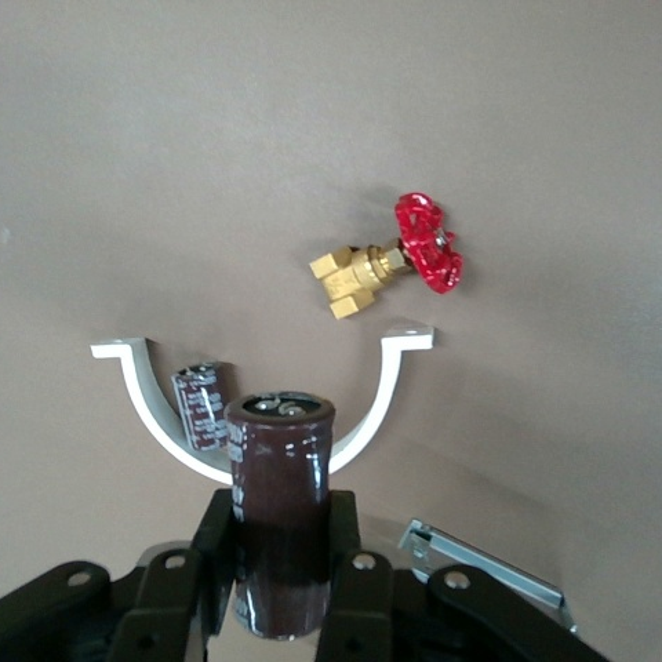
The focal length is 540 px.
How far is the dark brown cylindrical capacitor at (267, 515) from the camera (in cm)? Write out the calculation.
True size ≈ 2.6 cm
Edge pixels: (235, 515), (327, 515)
Size in the image = 327 - 235 = 92 px
Distance = focal length * true size / size in the image = 540 * 2.6 / 92 = 15.3 cm
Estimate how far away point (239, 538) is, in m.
0.150
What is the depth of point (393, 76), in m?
0.273
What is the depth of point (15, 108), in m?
0.316
